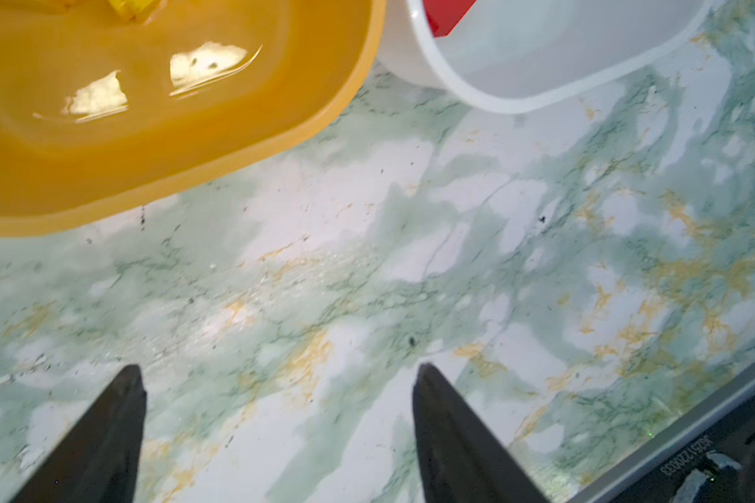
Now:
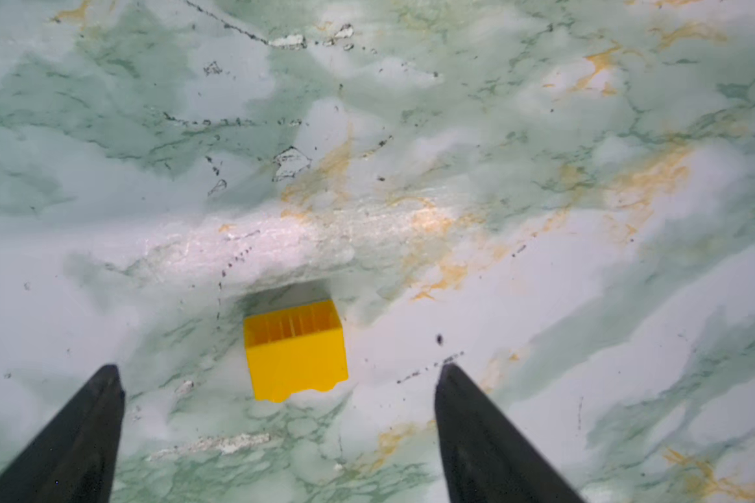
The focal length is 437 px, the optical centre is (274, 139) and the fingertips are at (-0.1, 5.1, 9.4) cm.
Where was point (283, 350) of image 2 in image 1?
out of view
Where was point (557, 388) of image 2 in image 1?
out of view
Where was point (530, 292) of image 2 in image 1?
[250, 464]
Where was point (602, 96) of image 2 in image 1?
[247, 325]
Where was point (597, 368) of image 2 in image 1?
[324, 493]
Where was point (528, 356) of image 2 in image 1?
out of view
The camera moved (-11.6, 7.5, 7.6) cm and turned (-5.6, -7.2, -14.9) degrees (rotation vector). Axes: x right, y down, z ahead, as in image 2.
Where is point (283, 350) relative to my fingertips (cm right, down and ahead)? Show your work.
In image 1: out of view, so can't triangulate
Depth by eye: about 13.8 cm
Right of the camera: about 0.3 cm
Down from the camera: about 6.3 cm
From the fingertips = (right, down, depth) - fingertips = (0.3, 6.3, 13.8) - (-0.1, 5.1, 9.4) = (0.4, 1.2, 4.4) cm
Between the fingers? no
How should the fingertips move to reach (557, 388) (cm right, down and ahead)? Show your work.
In image 1: out of view, so can't triangulate
Depth by eye: about 17.6 cm
Right of the camera: about 11.4 cm
Down from the camera: about 9.5 cm
From the fingertips = (right, down, depth) - fingertips = (11.4, 9.5, 17.6) - (-0.1, 5.1, 9.4) = (11.5, 4.4, 8.2) cm
Between the fingers? no
